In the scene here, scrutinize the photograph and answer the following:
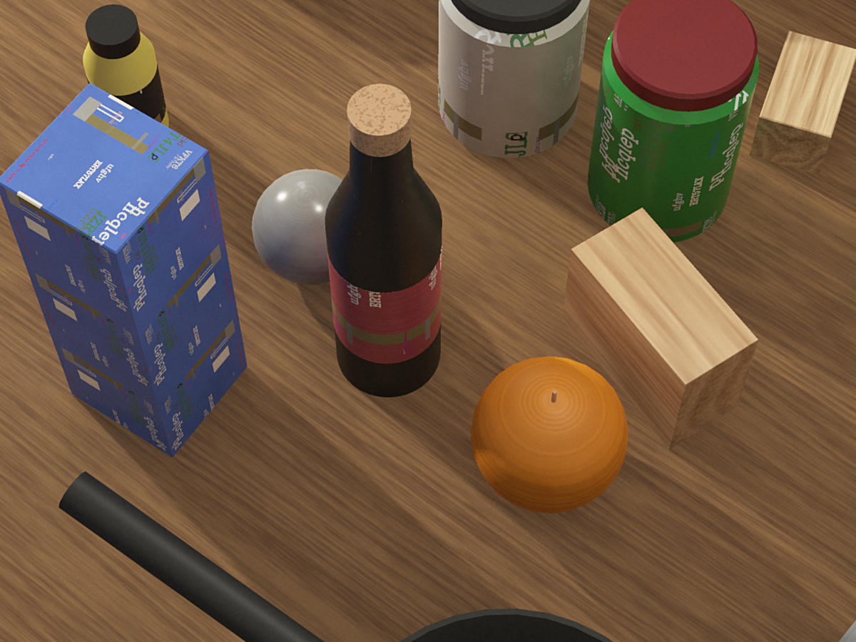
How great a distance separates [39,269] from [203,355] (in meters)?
0.111

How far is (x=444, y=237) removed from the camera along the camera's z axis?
3.580 feet

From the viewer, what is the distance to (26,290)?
107.3cm

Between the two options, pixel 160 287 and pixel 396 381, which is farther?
pixel 396 381

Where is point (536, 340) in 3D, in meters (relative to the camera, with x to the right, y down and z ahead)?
(0.063, 0.011, 1.055)

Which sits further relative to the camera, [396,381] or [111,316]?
[396,381]

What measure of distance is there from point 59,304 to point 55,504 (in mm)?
132

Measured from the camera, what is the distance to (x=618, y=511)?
100.1 cm

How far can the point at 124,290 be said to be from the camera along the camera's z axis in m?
0.863

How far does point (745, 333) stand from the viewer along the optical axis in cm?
96.9

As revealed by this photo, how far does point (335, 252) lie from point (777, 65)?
0.337 m

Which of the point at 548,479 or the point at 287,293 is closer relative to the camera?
the point at 548,479

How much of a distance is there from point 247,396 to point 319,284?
84 mm

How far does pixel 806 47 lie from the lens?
111.2cm

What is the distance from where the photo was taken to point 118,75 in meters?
1.061

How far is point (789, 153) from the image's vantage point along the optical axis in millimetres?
1105

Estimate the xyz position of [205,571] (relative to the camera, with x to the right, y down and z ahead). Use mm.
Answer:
(-106, 119, 864)
